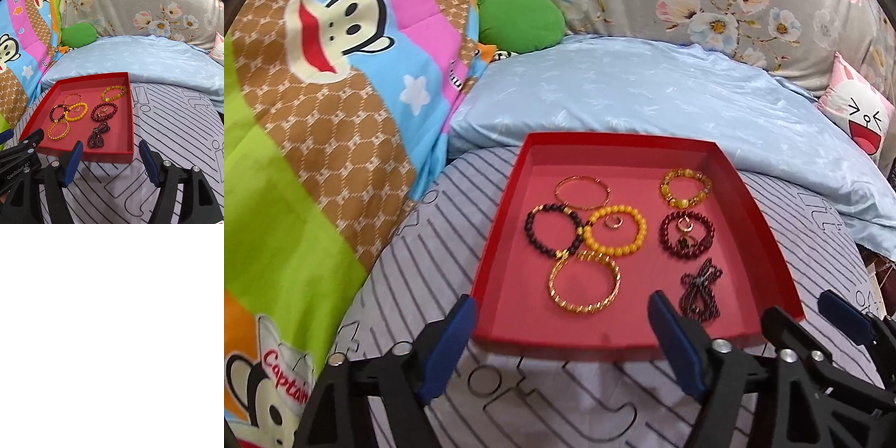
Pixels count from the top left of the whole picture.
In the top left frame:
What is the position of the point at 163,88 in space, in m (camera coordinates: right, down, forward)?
(0.157, -0.072, 0.296)

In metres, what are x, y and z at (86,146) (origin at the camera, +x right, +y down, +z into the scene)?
(-0.050, 0.067, 0.198)

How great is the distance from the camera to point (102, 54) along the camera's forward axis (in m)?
0.50

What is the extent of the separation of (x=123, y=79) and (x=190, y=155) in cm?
26.7

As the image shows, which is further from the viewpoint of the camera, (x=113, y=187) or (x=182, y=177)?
(x=113, y=187)

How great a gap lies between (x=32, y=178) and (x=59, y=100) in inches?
11.80

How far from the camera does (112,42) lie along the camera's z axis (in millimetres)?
741

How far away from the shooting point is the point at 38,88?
393mm

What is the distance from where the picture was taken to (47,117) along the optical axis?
0.27m

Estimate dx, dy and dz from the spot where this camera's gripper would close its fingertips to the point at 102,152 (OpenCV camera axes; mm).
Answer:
(-12, 13, 6)

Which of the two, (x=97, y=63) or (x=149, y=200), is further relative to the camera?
(x=97, y=63)

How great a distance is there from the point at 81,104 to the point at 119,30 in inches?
37.22

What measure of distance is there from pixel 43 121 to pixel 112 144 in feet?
0.68

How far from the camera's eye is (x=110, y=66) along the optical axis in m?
0.37

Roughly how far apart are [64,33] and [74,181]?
103.2cm

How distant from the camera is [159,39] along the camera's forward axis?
2.357 ft

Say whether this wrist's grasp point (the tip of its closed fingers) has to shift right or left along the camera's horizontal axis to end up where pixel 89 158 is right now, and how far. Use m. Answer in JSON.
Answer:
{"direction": "left", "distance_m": 0.035}

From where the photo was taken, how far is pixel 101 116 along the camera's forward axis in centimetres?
24.1

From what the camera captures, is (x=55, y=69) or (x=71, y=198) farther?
(x=55, y=69)

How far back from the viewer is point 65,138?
215mm

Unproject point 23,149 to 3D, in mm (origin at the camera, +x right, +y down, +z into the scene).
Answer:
(-89, 37, 74)

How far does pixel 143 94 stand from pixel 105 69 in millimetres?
165

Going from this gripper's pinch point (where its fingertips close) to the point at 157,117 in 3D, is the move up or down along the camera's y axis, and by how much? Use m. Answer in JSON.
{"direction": "up", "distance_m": 0.029}

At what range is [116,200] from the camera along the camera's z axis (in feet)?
0.40

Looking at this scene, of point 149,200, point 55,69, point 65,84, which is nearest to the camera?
point 149,200

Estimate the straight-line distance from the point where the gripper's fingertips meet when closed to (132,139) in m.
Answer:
0.03

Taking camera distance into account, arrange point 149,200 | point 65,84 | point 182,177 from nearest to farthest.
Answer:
1. point 182,177
2. point 149,200
3. point 65,84
